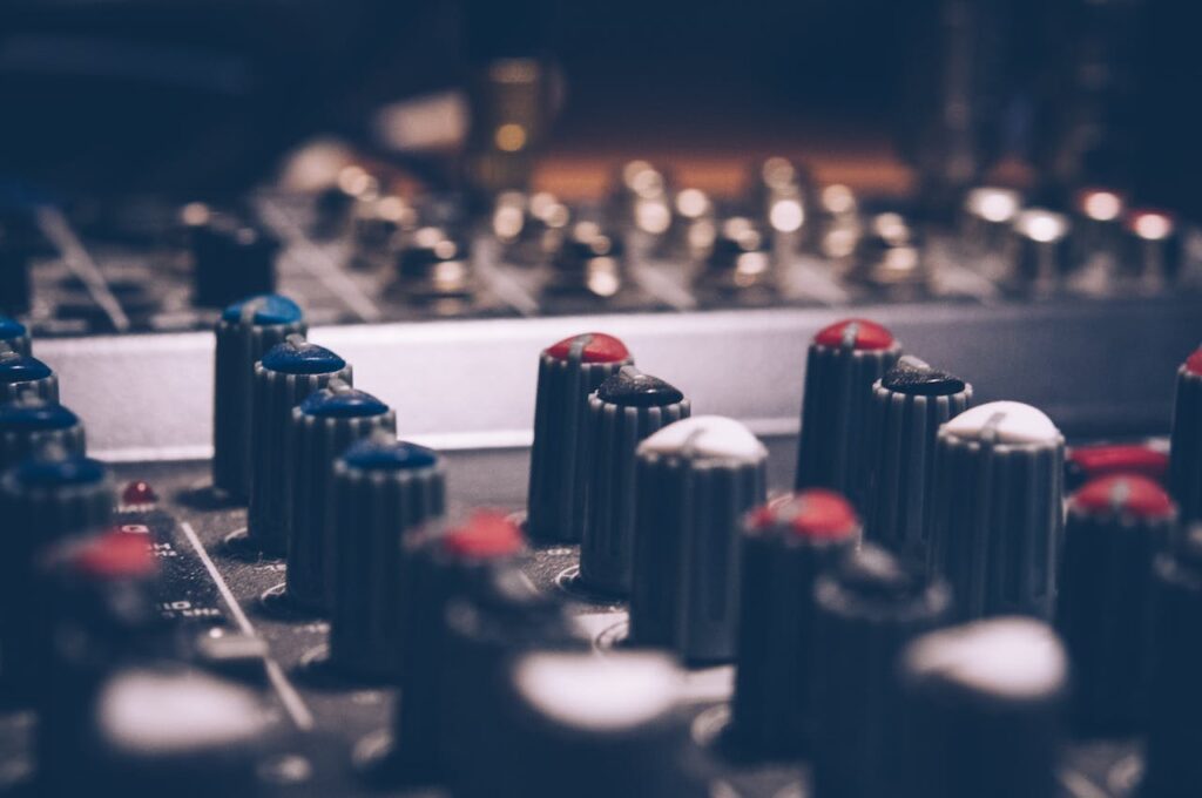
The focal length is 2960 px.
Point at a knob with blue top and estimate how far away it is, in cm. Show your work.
Position in the image: (376, 547)
Edge pixels: (356, 675), (392, 437)
Apparent size = √((392 - 356)² + (675 - 437)²) = 241 px
Actual size ≈ 1.7 cm
Depth = focal length · actual size / apparent size = 2960 · 1.7 / 241 = 20.9 cm
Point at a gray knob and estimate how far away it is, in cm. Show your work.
Position in the image: (270, 432)
Edge pixels: (258, 549), (299, 336)
Apparent size = √((299 - 258)² + (549 - 336)²) = 217 px
Actual size ≈ 1.8 cm
Depth = focal length · actual size / apparent size = 2960 · 1.8 / 217 = 24.6 cm
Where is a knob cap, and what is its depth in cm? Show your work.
Position in the image: (785, 615)
Edge pixels: (761, 755), (804, 491)
Apparent size = √((804 - 761)² + (755 - 491)²) = 267 px
Actual size ≈ 1.8 cm
Depth = focal length · actual size / apparent size = 2960 · 1.8 / 267 = 20.0 cm
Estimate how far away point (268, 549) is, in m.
0.240
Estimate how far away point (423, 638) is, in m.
0.197
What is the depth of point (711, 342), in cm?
29.3
